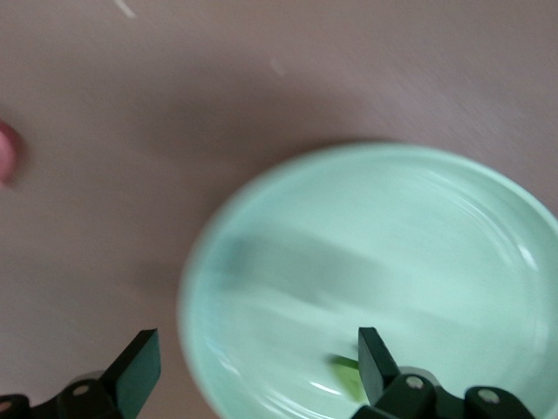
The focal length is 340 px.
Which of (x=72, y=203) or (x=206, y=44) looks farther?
(x=72, y=203)

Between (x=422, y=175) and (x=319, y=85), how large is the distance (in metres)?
0.065

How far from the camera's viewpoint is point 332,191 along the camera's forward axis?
0.168 m

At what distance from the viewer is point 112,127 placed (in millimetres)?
181

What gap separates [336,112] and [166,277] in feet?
0.443

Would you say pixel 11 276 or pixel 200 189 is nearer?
pixel 200 189

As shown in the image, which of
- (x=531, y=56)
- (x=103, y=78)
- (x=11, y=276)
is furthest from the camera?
(x=11, y=276)

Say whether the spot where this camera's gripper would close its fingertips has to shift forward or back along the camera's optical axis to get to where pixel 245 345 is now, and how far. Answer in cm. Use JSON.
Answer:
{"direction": "forward", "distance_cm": 3.6}

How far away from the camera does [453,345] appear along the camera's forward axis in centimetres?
18.4

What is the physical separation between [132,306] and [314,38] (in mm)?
186

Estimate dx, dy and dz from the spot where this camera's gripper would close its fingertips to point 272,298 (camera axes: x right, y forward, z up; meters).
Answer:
(0.006, 0.027, 0.010)

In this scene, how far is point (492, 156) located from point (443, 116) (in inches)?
1.21

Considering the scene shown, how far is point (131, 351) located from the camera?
0.414ft

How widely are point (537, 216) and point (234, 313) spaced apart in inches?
6.19

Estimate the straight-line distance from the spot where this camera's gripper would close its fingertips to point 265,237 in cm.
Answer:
4.8

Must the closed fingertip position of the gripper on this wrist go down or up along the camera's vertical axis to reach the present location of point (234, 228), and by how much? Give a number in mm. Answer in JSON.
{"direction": "up", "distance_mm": 51}

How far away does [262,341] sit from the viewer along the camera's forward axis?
7.83 inches

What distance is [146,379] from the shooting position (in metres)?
0.133

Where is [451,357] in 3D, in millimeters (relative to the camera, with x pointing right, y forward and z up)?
(95, 186, -82)

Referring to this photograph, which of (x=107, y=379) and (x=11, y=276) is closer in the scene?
(x=107, y=379)

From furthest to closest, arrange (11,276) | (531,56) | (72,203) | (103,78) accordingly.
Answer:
(11,276) → (72,203) → (103,78) → (531,56)

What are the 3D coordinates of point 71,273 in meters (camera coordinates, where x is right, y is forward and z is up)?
(-0.132, 0.211, -0.040)

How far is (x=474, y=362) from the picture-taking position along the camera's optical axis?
185mm

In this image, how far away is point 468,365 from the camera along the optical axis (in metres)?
0.186

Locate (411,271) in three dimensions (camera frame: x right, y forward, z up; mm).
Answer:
(69, 177, -32)

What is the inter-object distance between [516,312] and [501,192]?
0.069m

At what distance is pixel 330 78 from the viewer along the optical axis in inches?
6.30
